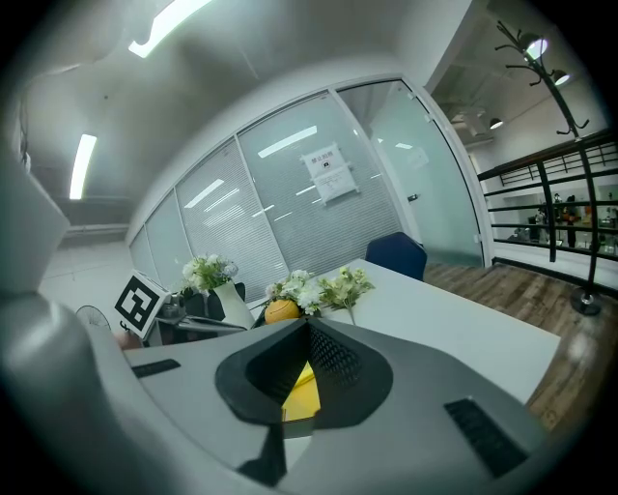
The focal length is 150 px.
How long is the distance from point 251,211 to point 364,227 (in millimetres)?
1047

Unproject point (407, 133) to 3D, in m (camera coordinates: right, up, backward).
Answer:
(1.179, 1.345, -1.276)

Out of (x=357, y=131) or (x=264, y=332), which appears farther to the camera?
(x=357, y=131)

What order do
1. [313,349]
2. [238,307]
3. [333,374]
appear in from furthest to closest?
[238,307]
[313,349]
[333,374]

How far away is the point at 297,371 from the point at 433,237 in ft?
7.689

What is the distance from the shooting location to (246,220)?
4.389 ft

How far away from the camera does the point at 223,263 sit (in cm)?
45.3

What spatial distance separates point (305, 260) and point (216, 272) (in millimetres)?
911

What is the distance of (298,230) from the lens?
4.191 ft

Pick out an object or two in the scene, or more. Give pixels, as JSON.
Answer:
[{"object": "container", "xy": [300, 392]}]

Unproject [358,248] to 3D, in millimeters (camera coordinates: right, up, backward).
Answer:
(433, -16, -1226)

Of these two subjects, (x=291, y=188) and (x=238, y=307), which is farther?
(x=291, y=188)

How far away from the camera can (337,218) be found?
1223mm

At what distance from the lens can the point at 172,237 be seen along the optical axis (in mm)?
1548

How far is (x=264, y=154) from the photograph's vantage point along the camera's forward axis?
125.2 centimetres

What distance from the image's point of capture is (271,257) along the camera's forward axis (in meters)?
1.332

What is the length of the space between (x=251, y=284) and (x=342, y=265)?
90.7 centimetres

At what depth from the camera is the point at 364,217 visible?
1.195m
